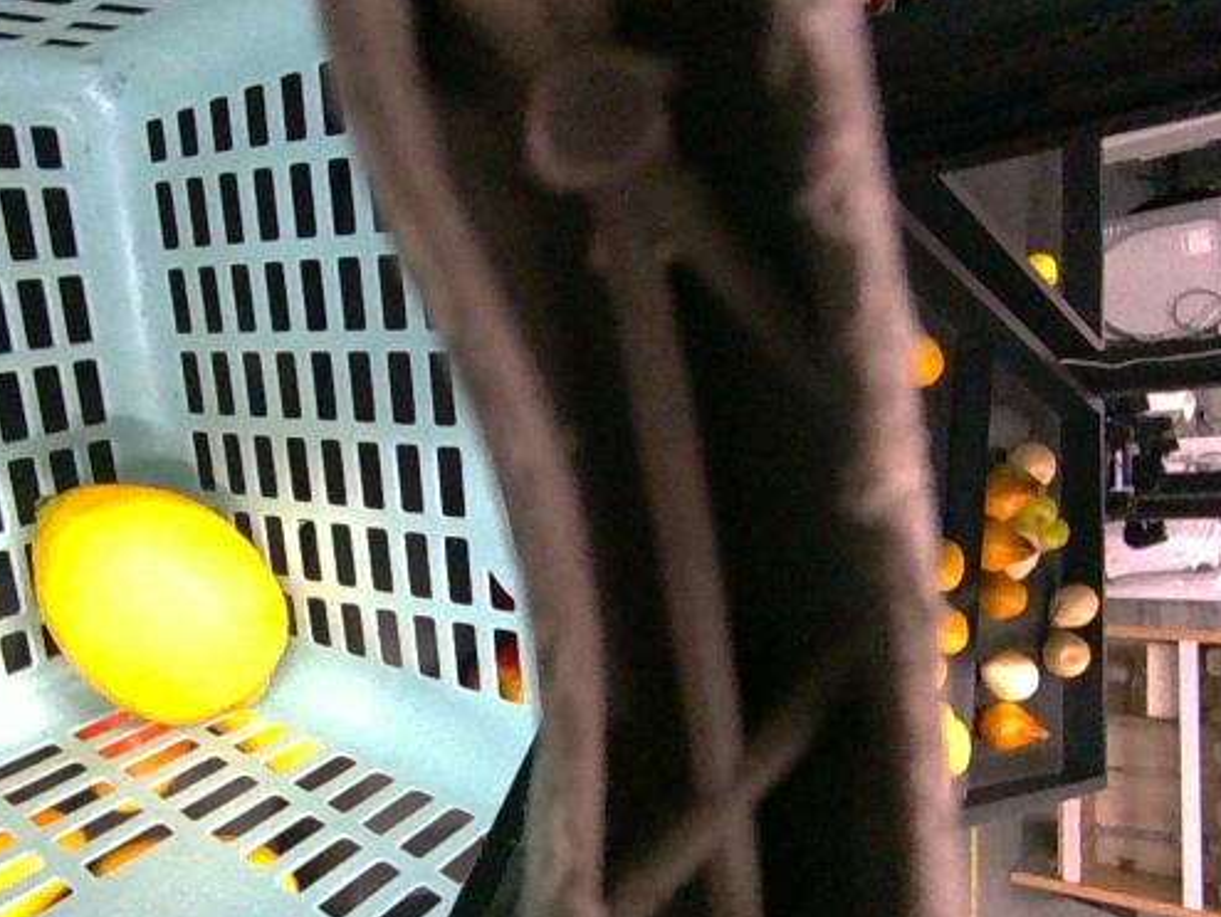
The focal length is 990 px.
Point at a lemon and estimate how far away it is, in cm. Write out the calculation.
Location: (161, 604)
Edges: (54, 497), (255, 698)
Size in pixels = sqrt((255 - 54)^2 + (698 - 497)^2) = 284 px
Real size ≈ 8.6 cm
Depth = focal length * real size / size in pixels = 990 * 8.6 / 284 = 30.0 cm
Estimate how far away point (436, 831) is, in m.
0.27
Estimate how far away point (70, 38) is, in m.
0.27
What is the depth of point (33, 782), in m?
0.29
